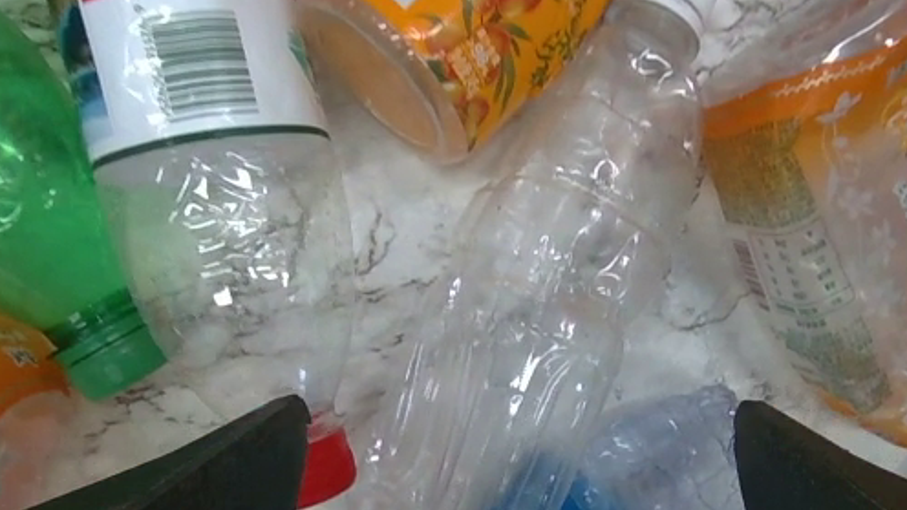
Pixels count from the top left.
Question: Suppose two copies of the orange bottle at 17,403 slid sideways at the same speed in opposite directions. Which way, right or left, is the one that exits the photo last going?
Answer: right

Question: Is the gripper's right side, from the camera's view, the side facing the orange bottle at 17,403?
Answer: no

Question: If detections are sorted by top-left-origin y in ascending order, which comes first, the orange bottle at 17,403 or the green bottle at 41,262?
Answer: the green bottle

